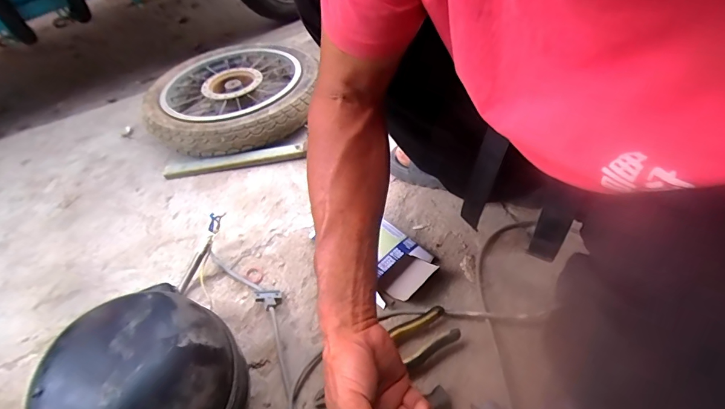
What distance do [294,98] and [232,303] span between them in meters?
0.422

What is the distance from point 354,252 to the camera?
382 millimetres

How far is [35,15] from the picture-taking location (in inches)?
34.44

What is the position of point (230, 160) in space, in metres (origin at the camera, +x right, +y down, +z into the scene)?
(-0.260, -0.086, 0.756)

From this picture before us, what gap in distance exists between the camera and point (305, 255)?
0.612 metres

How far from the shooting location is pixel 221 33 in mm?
1409

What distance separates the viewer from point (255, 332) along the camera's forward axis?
0.538 metres

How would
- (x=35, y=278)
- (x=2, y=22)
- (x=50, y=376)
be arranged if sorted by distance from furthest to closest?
(x=2, y=22) → (x=35, y=278) → (x=50, y=376)

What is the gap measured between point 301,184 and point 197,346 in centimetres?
40.0

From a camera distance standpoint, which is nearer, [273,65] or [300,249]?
[300,249]

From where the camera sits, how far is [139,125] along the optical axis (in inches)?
36.56

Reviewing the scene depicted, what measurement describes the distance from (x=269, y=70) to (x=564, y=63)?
82.3 centimetres

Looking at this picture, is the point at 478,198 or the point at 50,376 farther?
the point at 478,198

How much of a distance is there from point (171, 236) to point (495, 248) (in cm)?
54.1

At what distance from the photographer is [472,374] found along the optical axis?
48.0 cm

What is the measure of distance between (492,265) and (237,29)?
131.7cm

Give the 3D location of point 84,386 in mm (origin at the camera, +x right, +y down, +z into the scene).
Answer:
(-223, 147, 309)

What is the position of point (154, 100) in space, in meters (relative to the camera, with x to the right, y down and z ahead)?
(-0.449, -0.225, 0.831)

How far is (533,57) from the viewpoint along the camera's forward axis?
9.71 inches

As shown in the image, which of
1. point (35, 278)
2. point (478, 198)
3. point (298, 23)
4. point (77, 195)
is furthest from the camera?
point (298, 23)

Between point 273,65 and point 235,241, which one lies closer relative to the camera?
point 235,241

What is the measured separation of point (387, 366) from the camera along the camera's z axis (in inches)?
14.30

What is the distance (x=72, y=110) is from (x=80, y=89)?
90mm
